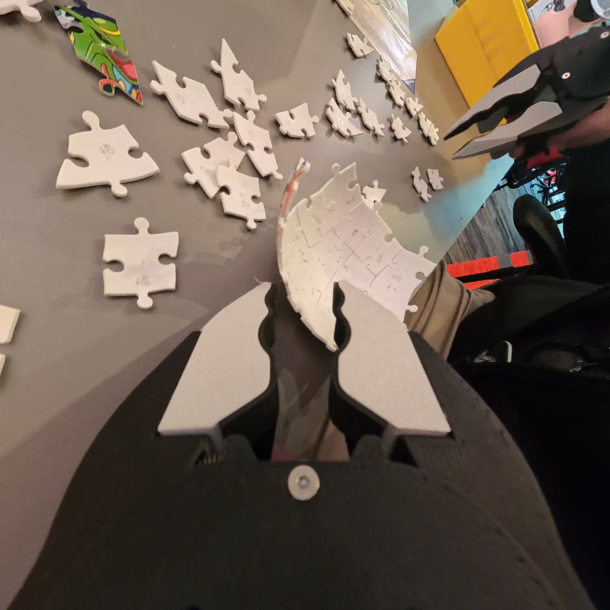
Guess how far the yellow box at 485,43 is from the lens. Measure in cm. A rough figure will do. 44 centimetres
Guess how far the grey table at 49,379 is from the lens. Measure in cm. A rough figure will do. 9 centimetres
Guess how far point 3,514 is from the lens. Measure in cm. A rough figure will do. 8 centimetres
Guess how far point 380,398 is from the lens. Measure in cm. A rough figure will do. 7 centimetres
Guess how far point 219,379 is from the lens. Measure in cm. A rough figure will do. 7 centimetres
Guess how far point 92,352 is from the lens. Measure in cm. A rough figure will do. 10 centimetres
